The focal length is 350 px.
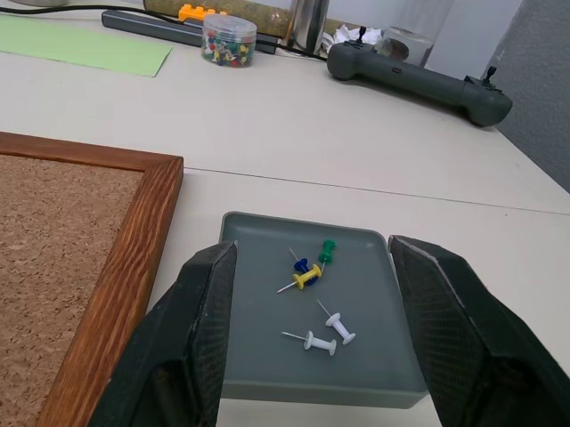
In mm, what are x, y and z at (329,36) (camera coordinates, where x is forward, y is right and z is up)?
(537, 77, 272)

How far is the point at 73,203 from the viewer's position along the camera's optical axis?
0.569 feet

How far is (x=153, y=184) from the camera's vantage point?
192 mm

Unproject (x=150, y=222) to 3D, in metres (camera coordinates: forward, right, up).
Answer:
(0.170, -0.063, -0.004)

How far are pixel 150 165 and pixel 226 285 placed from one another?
5.65 inches

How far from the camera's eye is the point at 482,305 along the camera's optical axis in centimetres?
6.4

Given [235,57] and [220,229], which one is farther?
[235,57]

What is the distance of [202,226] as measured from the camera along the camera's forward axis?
0.193 m

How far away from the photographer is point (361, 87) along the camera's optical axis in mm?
476

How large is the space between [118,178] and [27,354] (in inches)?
4.01

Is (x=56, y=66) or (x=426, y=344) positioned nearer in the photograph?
(x=426, y=344)

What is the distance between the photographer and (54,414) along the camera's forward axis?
0.104 metres

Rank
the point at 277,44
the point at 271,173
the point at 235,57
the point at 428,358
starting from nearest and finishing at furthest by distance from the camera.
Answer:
the point at 428,358 → the point at 271,173 → the point at 235,57 → the point at 277,44

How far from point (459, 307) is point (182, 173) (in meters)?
0.182

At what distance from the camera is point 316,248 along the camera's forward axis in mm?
210

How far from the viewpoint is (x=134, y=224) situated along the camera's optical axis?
0.167 m

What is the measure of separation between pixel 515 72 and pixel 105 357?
2.309ft

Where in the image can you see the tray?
(393, 351)
